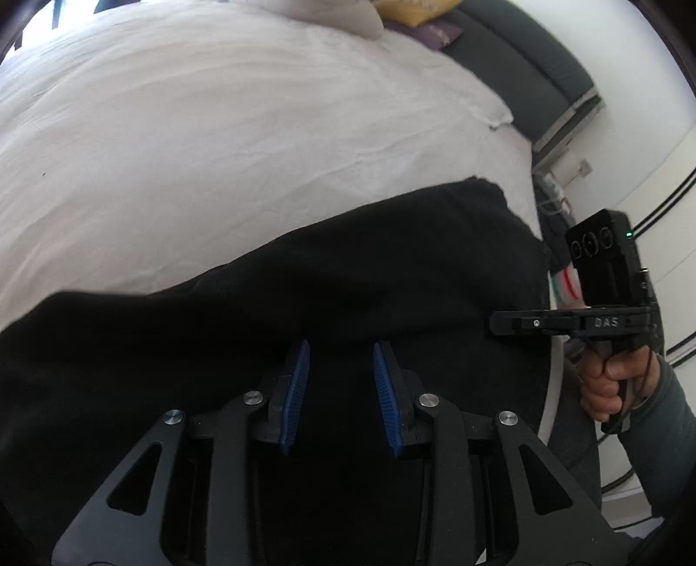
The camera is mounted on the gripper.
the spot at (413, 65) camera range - 675 mm
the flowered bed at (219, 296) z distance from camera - can't see any flowered bed
